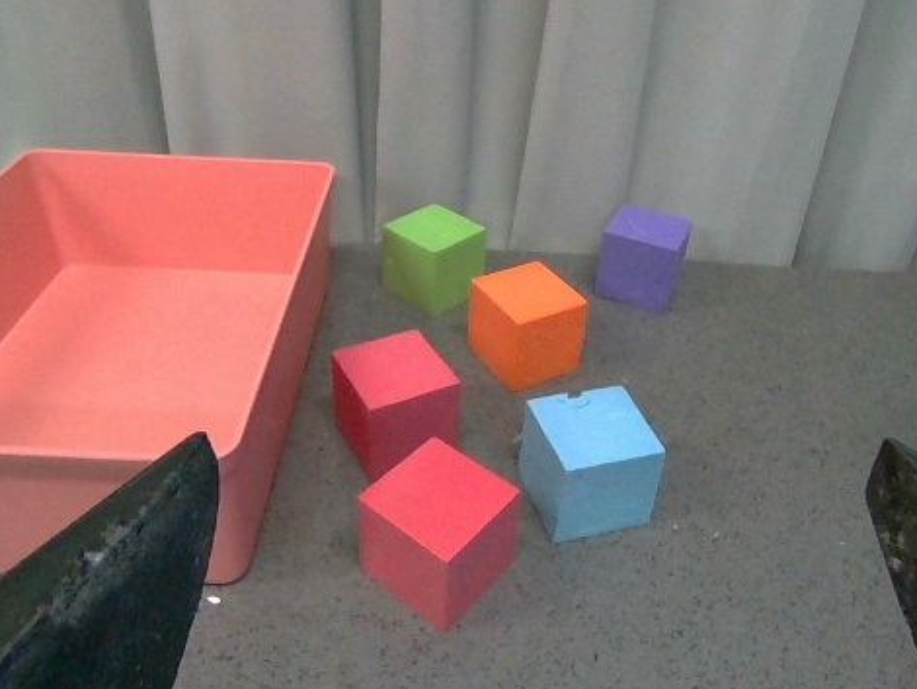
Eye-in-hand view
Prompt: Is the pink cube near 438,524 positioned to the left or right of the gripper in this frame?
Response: Looks like left.

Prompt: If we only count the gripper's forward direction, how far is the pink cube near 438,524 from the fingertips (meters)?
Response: Close to 0.198m.

